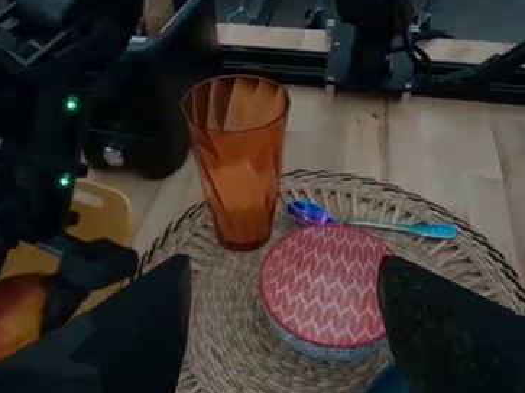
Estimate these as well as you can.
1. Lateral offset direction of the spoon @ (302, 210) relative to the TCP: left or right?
That's right.
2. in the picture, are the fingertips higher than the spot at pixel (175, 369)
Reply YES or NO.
YES.
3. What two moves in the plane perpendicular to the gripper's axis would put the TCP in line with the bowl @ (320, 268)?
The alignment correction needed for the bowl @ (320, 268) in the gripper frame is 4.8 cm to the right and 13.4 cm down.
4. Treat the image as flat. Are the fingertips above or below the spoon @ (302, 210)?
The fingertips appear below the spoon @ (302, 210) in the image.
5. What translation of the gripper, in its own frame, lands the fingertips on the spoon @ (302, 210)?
It's 4.3 cm to the right, 12.3 cm down and 36.3 cm forward.
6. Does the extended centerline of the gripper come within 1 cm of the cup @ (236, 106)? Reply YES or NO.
NO
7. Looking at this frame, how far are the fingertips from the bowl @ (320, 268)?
I'd put it at 29.3 cm.
